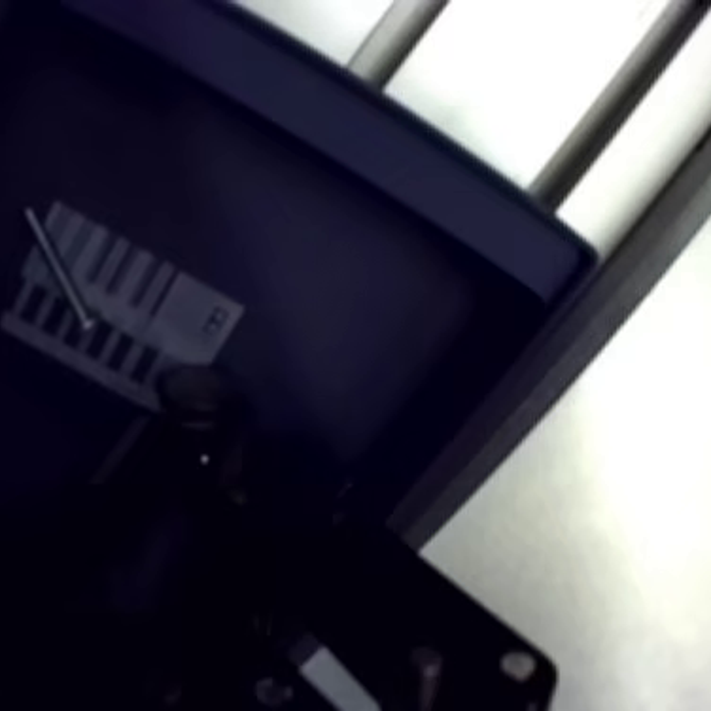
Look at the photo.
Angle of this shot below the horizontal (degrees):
65
